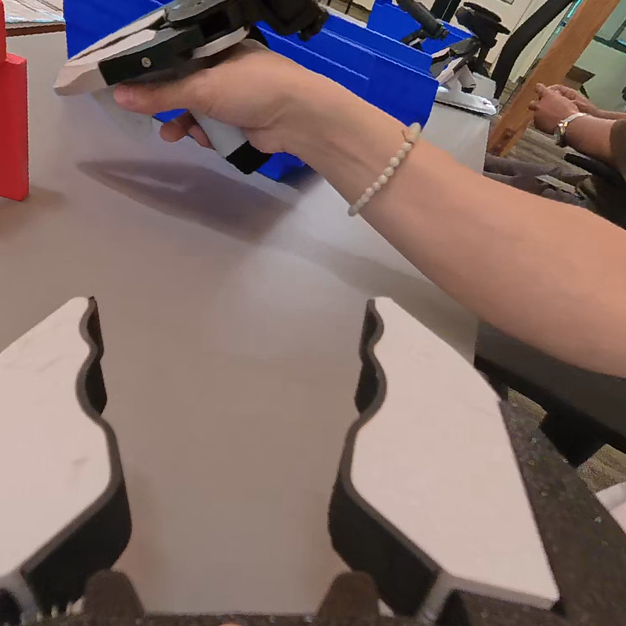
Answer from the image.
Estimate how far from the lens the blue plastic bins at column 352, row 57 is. That's 59.2 centimetres.
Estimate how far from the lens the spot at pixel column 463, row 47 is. That's 127.2 centimetres.
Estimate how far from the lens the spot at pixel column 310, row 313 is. That's 33.8 centimetres.
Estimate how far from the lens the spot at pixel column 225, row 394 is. That's 25.3 centimetres.
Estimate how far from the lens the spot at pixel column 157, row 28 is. That's 30.9 centimetres.
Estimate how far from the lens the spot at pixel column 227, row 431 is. That's 23.5 centimetres.
